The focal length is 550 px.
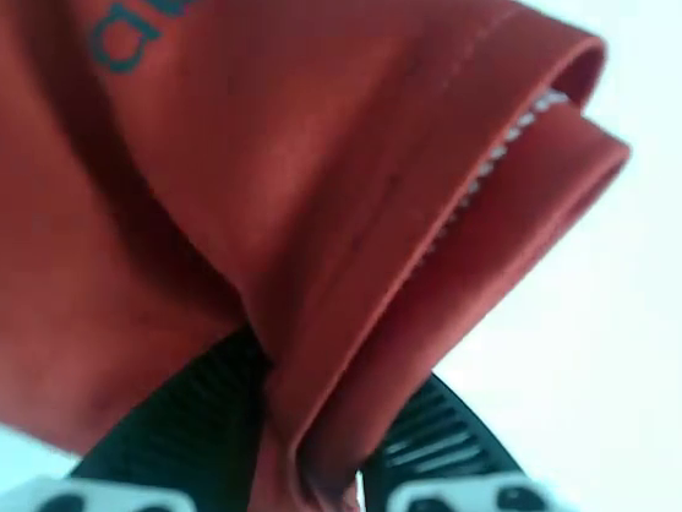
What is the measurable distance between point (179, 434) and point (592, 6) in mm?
240

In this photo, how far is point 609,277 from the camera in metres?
0.264

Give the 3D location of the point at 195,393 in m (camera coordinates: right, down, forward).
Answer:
(-0.027, 0.025, 0.101)

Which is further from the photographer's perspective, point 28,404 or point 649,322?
point 649,322

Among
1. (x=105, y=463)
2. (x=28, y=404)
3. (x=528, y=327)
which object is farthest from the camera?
(x=528, y=327)

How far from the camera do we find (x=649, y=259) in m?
0.273

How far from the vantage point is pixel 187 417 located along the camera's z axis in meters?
0.095

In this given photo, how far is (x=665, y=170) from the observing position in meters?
0.270

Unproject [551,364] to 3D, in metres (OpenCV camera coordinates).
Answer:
(0.095, 0.049, 0.256)

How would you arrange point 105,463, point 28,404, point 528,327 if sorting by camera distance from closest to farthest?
1. point 105,463
2. point 28,404
3. point 528,327

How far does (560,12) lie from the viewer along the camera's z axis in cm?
23.0

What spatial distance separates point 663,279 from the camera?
0.278 metres

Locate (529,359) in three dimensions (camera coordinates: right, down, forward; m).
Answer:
(0.083, 0.046, 0.251)

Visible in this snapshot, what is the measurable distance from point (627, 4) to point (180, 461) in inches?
10.29

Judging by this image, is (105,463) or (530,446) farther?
(530,446)

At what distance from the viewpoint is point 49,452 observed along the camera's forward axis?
17.5 cm

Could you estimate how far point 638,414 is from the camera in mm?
284

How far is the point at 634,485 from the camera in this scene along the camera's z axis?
290 mm

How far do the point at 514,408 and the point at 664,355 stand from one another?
9.3 cm

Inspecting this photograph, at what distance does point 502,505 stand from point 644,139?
23.6cm

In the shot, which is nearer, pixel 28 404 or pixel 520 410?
pixel 28 404
